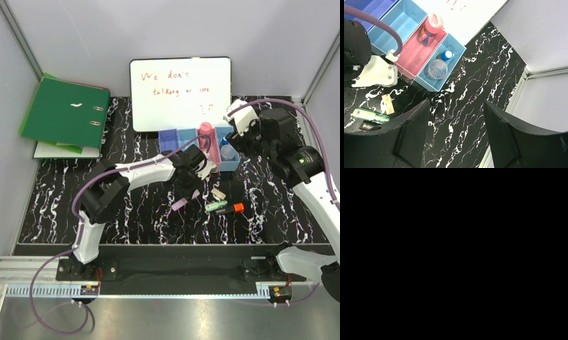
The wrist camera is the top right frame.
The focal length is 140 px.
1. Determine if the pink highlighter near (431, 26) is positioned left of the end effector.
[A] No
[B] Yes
[B] Yes
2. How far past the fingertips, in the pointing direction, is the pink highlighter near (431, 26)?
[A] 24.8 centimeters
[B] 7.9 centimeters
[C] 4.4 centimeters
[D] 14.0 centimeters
[A] 24.8 centimeters
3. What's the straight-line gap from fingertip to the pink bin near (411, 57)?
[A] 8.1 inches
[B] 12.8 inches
[B] 12.8 inches
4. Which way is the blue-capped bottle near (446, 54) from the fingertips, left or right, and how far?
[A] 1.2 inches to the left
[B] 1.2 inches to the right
[A] 1.2 inches to the left
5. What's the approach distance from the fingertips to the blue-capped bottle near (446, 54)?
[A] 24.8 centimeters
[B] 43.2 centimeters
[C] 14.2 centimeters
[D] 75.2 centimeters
[A] 24.8 centimeters
